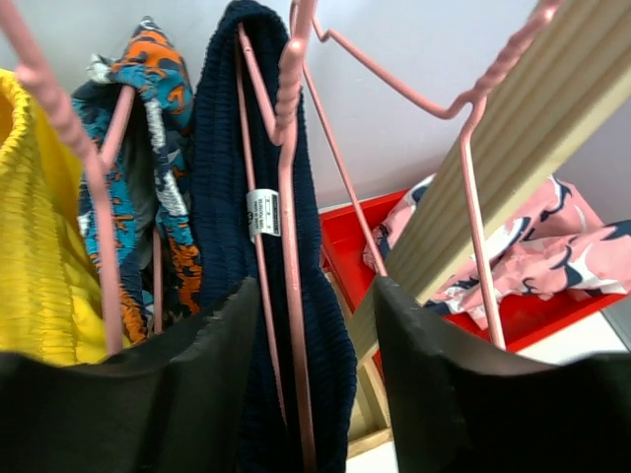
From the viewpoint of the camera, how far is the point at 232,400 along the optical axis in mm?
102

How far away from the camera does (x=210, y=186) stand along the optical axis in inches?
9.02

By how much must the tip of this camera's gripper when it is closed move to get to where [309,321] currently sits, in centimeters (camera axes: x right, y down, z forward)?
(-0.4, 2.8, 5.7)

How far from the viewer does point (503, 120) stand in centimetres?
17.5

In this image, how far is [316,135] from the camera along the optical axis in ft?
1.789

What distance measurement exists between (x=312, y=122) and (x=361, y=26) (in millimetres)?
140

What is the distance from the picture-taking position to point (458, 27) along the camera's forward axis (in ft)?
1.524

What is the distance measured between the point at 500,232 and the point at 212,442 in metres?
0.571

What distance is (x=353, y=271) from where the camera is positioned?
0.629 meters

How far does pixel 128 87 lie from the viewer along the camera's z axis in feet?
0.563

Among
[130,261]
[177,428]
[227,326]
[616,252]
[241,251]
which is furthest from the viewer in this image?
[616,252]

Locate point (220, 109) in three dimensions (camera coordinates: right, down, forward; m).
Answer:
(-0.062, -0.079, 0.241)

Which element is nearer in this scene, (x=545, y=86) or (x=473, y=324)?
(x=545, y=86)

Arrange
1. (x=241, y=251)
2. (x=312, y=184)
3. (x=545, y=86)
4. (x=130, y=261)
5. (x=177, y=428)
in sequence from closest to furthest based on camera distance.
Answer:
1. (x=177, y=428)
2. (x=545, y=86)
3. (x=130, y=261)
4. (x=241, y=251)
5. (x=312, y=184)

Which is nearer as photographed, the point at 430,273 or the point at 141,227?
the point at 141,227

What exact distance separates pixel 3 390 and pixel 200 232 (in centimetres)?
18.1

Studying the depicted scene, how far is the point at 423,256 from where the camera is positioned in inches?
10.67

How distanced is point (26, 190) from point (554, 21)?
261mm

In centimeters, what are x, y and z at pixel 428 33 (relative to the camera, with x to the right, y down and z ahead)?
(13.0, -24.1, 45.8)

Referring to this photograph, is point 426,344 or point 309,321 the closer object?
point 426,344

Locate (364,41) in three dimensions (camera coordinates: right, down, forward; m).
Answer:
(0.051, -0.221, 0.437)

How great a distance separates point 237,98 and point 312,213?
9.4 cm

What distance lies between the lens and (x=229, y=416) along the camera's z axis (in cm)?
9.8

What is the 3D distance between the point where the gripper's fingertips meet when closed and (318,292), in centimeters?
6.8

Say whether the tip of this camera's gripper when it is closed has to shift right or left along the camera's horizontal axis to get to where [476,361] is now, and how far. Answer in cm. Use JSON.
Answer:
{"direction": "right", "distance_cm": 3.1}

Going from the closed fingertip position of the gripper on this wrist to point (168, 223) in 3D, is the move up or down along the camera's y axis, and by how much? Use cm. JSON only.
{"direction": "up", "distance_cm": 2.4}

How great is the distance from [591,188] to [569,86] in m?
0.702
